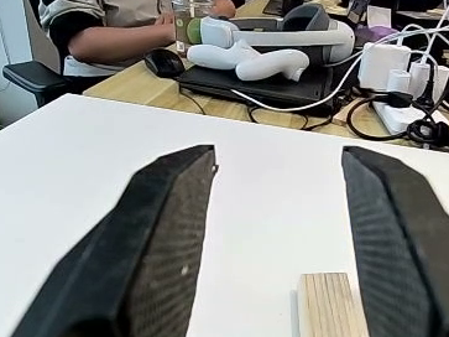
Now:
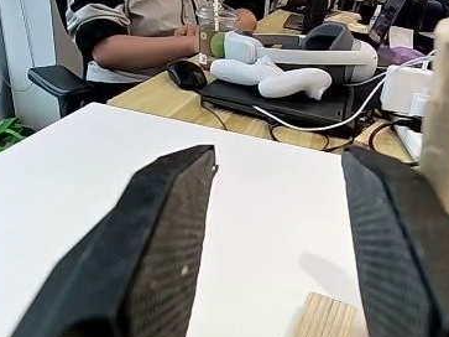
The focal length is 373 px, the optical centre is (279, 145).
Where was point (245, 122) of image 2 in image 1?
[224, 106]
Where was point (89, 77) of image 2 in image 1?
[66, 72]
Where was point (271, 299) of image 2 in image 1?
[250, 271]
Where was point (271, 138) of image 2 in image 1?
[250, 120]
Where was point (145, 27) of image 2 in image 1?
[120, 18]
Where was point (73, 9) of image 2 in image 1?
[45, 2]
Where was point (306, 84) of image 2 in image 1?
[283, 66]
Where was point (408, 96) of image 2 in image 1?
[385, 72]
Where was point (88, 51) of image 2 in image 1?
[64, 45]
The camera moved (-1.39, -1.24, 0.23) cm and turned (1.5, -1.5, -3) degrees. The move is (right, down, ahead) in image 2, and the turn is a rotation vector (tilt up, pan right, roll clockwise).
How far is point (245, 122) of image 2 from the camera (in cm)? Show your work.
Match in image 1: (224, 106)
Lens distortion: small
Corrected for the turn = (224, 106) rotated by (-1.5, 1.5, 3) degrees = (236, 113)
Disparity in x = 236 − 245 = -9 px, too small to triangulate
Depth ≈ 58.5 cm
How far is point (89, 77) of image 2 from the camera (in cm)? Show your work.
Match in image 1: (66, 72)
Lens distortion: small
Corrected for the turn = (66, 72) rotated by (-1.5, 1.5, 3) degrees = (84, 72)
Disparity in x = 84 − 89 = -5 px, too small to triangulate
Depth ≈ 104.0 cm
